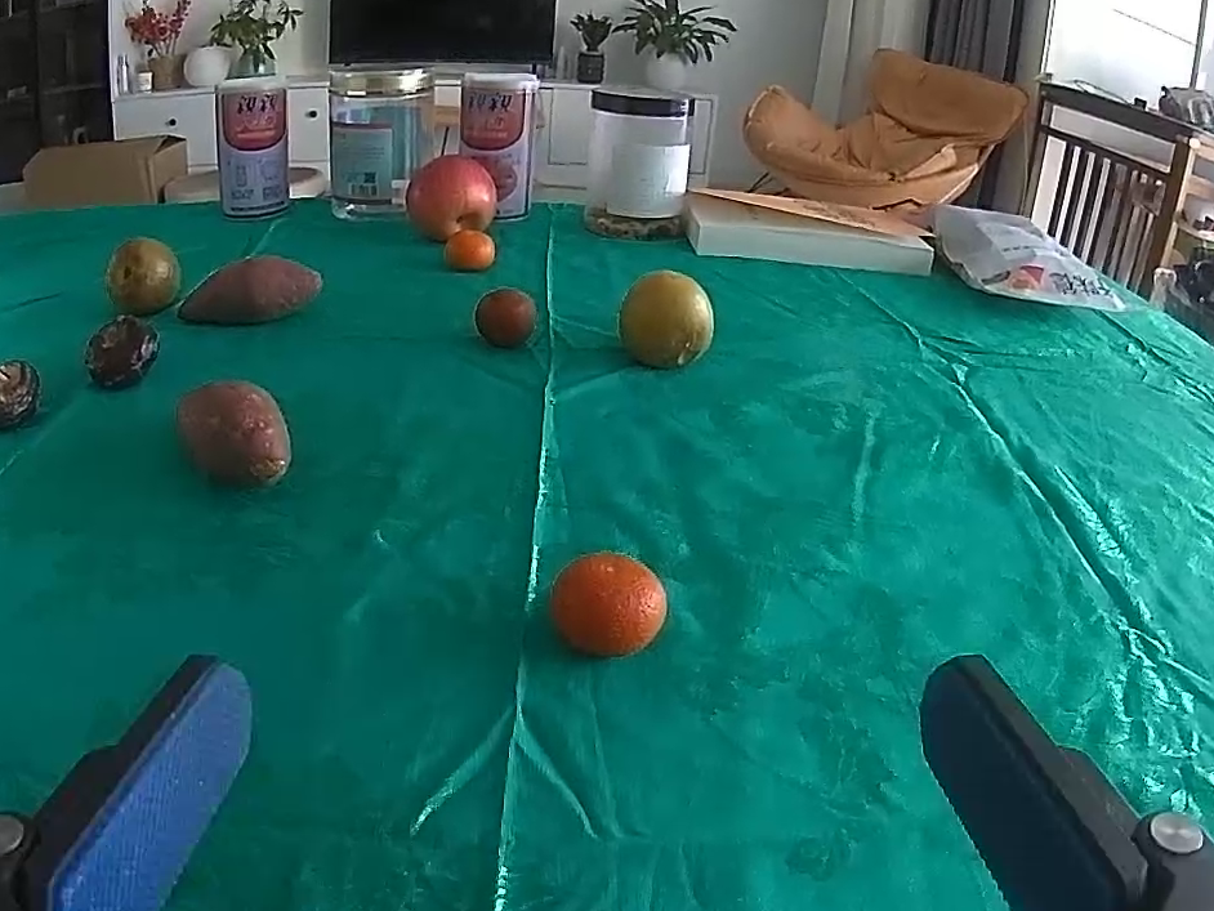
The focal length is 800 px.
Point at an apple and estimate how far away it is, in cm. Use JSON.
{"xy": [451, 195], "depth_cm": 54.3}
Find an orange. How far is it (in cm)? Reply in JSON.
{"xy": [608, 602], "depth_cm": 22.4}
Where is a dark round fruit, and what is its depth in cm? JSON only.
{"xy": [121, 345], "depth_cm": 34.7}
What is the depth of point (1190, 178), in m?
1.54
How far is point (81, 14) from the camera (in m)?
2.37
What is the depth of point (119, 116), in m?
2.55
